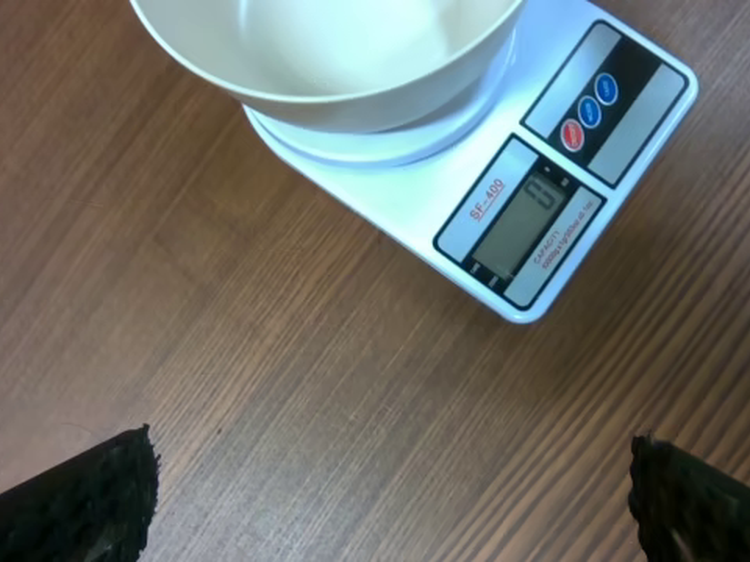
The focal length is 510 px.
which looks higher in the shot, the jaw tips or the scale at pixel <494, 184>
the scale at pixel <494, 184>
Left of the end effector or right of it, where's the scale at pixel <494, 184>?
right
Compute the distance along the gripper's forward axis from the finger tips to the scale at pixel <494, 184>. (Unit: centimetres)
16.6
